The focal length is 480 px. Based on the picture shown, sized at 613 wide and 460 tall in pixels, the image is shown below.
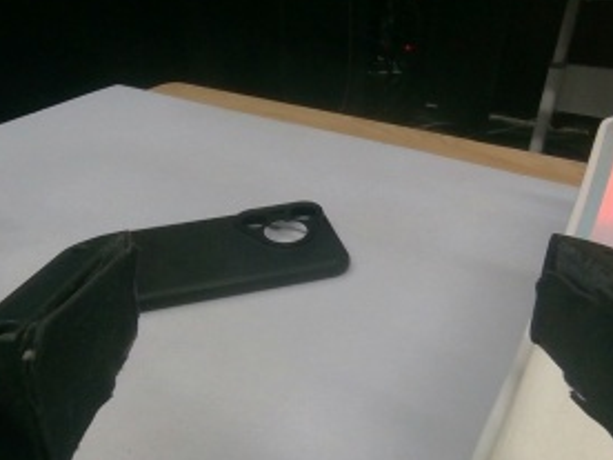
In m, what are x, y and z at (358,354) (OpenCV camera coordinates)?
(0.026, 0.063, 0.248)

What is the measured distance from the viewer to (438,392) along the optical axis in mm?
229

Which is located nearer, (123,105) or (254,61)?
(123,105)

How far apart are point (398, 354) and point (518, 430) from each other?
63mm

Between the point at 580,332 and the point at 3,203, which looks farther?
the point at 3,203

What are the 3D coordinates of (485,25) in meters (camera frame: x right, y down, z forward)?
(0.579, -0.663, 1.589)

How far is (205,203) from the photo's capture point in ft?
1.243

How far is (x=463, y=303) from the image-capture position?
279 mm

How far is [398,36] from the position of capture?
1.992 meters

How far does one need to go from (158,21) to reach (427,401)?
152.3cm

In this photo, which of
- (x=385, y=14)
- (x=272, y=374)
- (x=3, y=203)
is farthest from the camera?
(x=385, y=14)

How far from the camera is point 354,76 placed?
1.602 metres

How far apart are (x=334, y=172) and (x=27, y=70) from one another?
106.7 centimetres

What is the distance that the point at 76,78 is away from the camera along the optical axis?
1.274 m

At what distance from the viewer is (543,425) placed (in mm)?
207

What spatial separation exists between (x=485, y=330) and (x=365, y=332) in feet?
0.209

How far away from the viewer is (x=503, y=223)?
0.348 meters

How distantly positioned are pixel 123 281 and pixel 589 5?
5.880 feet

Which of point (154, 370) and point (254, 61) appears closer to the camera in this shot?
point (154, 370)

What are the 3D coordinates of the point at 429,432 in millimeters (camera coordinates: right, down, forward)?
(53, 88, 211)

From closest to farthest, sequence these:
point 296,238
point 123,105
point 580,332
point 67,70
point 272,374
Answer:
1. point 580,332
2. point 272,374
3. point 296,238
4. point 123,105
5. point 67,70

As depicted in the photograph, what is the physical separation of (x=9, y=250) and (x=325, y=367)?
0.241 meters

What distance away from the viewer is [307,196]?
1.256 ft
